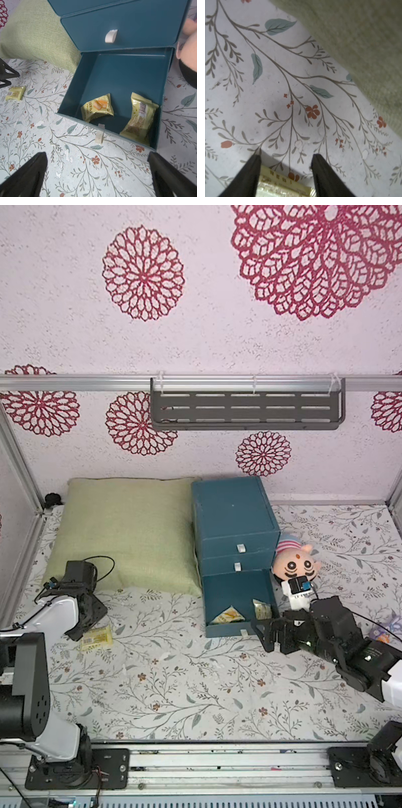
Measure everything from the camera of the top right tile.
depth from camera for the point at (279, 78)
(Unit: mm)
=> 109 mm
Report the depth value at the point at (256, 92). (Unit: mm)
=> 104 mm
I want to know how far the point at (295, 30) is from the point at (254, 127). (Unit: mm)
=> 100 mm
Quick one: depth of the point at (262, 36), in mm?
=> 102 mm
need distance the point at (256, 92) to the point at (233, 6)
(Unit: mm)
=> 77 mm
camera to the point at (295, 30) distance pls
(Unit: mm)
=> 110 mm
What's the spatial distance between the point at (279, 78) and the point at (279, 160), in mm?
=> 80 mm
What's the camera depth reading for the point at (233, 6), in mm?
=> 93 mm
